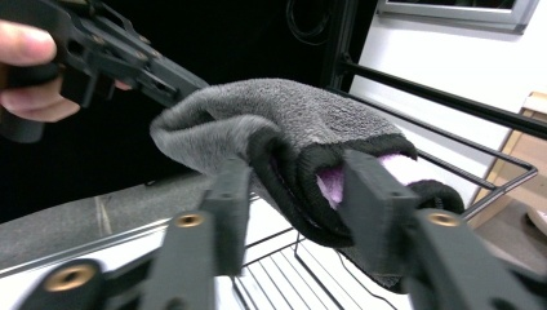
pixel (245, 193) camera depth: 8cm
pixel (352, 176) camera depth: 9cm
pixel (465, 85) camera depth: 116cm
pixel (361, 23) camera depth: 123cm
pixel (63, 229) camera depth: 125cm
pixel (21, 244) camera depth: 116cm
